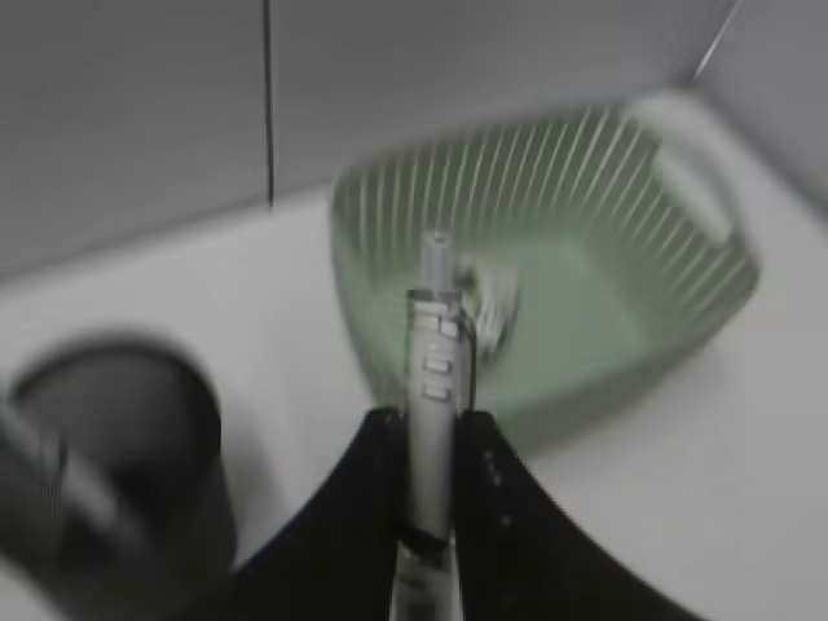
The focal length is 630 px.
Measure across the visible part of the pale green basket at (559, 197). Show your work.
Real size: about 17.9 cm
Edges: (492, 125), (594, 415)
Size in pixels = sqrt((594 - 492)^2 + (415 - 125)^2) = 307 px
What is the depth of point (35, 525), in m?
0.21
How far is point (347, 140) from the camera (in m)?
0.44
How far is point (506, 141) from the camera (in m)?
0.40
